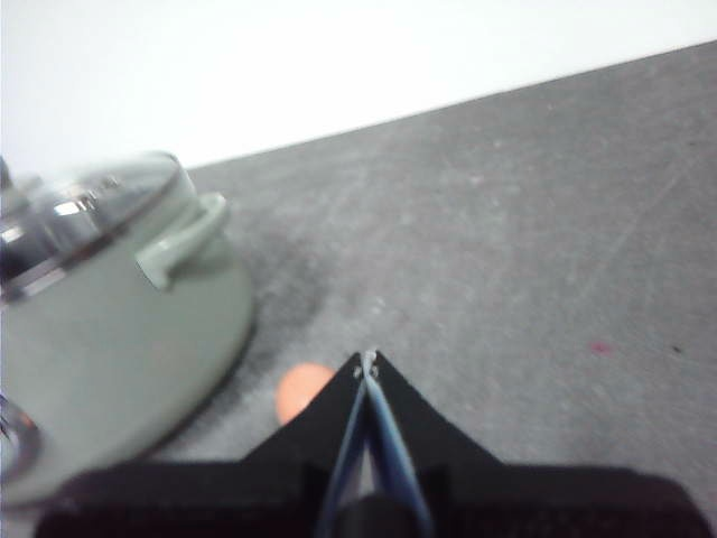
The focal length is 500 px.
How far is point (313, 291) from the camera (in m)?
0.438
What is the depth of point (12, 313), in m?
0.254
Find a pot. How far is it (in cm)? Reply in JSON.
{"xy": [113, 315], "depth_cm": 28.3}
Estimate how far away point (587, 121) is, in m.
0.547
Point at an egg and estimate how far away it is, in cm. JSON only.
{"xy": [304, 390], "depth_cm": 28.3}
